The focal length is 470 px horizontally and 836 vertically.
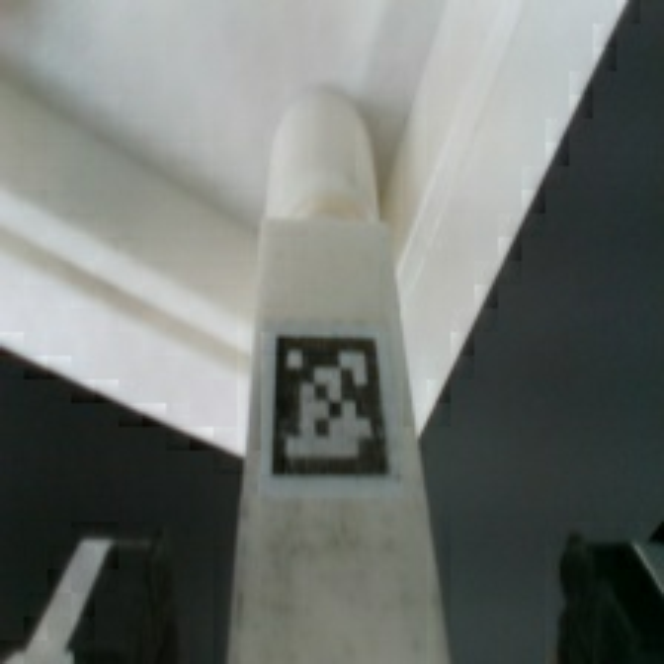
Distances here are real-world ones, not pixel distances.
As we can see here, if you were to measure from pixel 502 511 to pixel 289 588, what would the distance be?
0.169 meters

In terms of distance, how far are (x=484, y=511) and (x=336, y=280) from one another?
0.140 metres

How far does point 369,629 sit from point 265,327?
1.59 inches

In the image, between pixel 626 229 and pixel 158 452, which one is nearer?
pixel 626 229

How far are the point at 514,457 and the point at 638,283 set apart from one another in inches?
2.40

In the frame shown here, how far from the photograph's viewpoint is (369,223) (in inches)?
4.39

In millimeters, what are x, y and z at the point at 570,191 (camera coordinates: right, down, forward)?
(76, -25, 153)

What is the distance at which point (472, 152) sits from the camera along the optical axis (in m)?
0.116

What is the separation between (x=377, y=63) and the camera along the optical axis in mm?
134

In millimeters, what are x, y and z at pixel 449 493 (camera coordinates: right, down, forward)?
(50, 42, 208)

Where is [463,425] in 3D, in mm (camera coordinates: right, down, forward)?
(52, 23, 192)

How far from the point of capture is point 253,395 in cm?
8.5

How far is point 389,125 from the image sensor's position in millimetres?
140

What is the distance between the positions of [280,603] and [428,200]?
74 mm

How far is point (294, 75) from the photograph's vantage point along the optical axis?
0.134 metres

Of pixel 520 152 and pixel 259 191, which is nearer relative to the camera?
pixel 520 152

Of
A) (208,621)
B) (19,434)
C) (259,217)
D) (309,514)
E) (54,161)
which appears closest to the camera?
(309,514)

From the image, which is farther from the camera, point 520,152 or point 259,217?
point 259,217

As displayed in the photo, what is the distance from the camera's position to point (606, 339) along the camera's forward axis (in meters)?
0.176

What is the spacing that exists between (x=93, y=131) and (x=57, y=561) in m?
0.139

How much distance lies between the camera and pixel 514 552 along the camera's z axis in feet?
0.738

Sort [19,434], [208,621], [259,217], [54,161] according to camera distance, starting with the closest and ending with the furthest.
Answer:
[54,161] < [259,217] < [19,434] < [208,621]

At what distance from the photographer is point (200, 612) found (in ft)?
0.774
